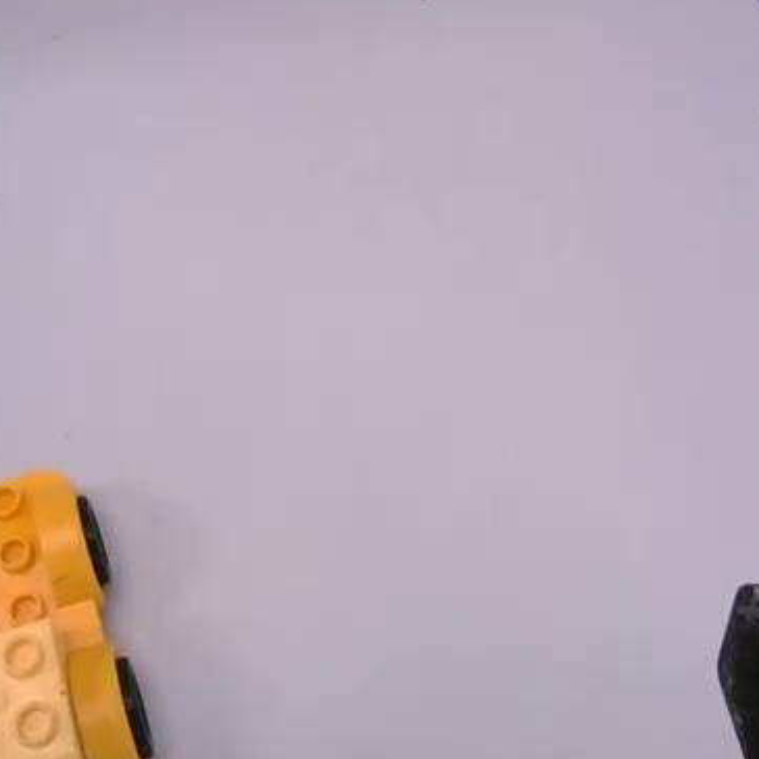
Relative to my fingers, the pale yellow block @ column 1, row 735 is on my left.
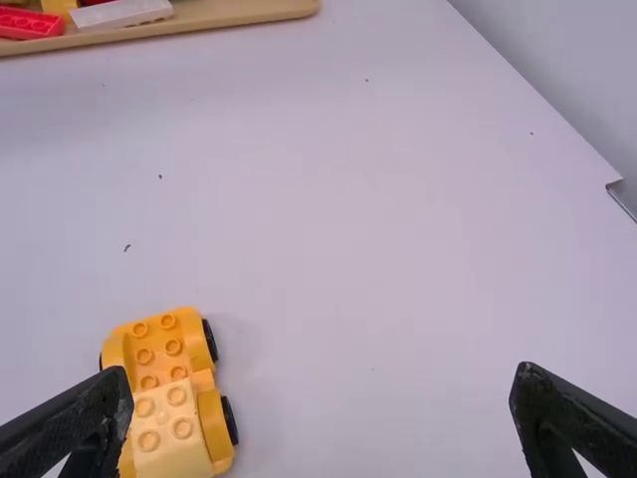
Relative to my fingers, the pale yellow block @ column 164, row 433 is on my left.
